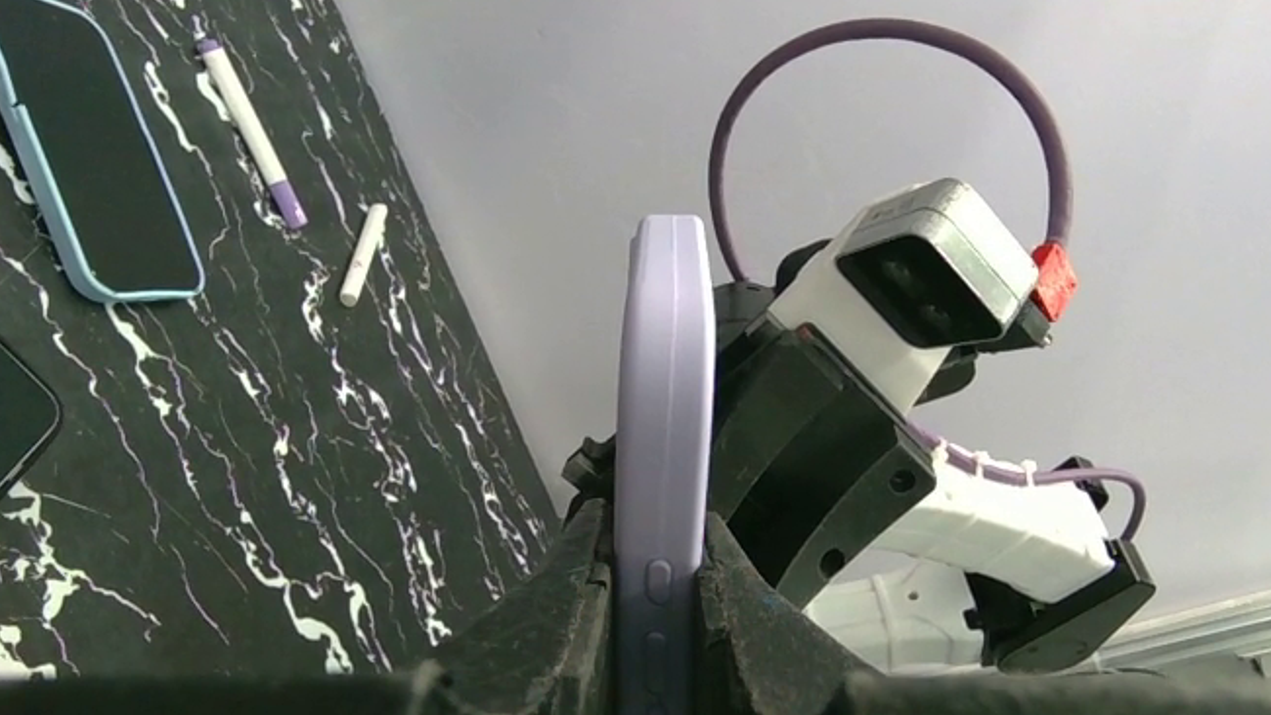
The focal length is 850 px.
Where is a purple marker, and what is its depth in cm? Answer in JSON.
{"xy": [218, 65], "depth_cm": 52.5}
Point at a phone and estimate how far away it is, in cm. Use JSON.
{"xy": [57, 81], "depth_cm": 39.1}
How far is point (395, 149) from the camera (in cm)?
74.8
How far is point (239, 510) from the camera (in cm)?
43.1
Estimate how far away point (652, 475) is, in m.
0.11
